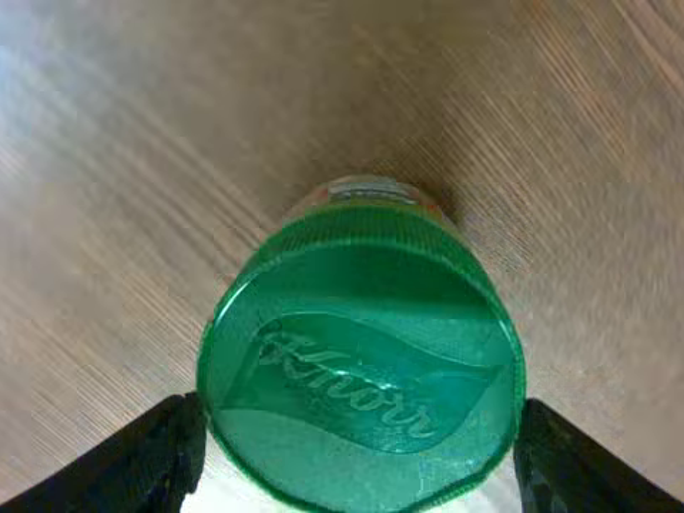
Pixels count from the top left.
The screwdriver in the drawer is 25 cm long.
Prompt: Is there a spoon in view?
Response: No, there is no spoon in view.

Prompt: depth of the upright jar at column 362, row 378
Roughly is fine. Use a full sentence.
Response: The upright jar at column 362, row 378 lies at roughly 90 mm from the camera.

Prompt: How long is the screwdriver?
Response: The screwdriver is 25 cm long.

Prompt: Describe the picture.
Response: A jar with a round green lid embossed with the Knorr name sits between two black gripper fingers, above a brown wood-grain surface.

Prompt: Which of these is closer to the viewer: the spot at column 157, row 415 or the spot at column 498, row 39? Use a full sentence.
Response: Looking at the spot at column 157, row 415 and the spot at column 498, row 39, the camera sits closer to the spot at column 157, row 415.

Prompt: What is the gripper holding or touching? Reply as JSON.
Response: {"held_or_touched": "jar with a green Knorr lid"}

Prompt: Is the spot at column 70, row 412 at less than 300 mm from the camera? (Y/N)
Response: Y

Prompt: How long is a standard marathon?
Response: A standard marathon is about 42.2 kilometres long.

